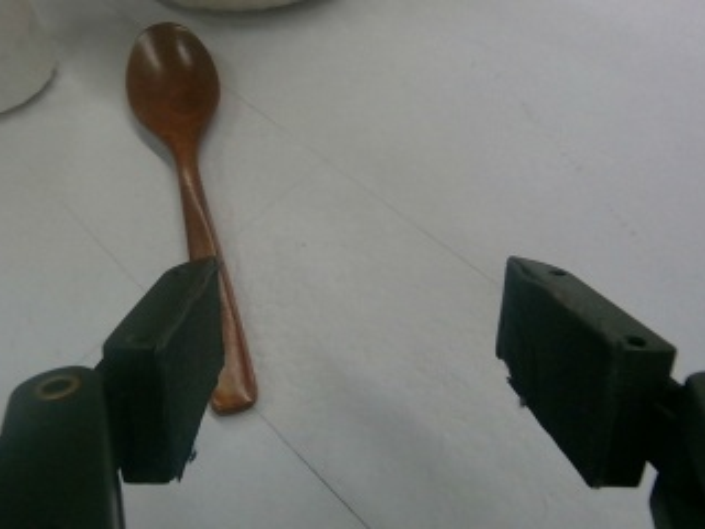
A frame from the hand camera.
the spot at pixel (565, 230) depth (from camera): 196 millimetres.
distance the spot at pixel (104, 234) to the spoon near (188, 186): 39 millimetres.
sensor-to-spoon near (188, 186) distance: 190 millimetres.
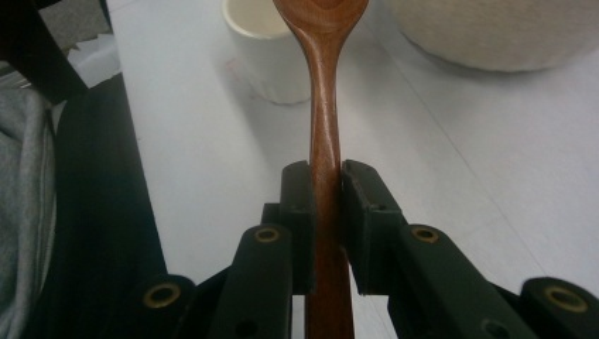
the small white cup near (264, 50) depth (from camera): 170 millimetres.
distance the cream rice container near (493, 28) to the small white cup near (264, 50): 126 millimetres.
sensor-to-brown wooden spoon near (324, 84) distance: 102 millimetres.
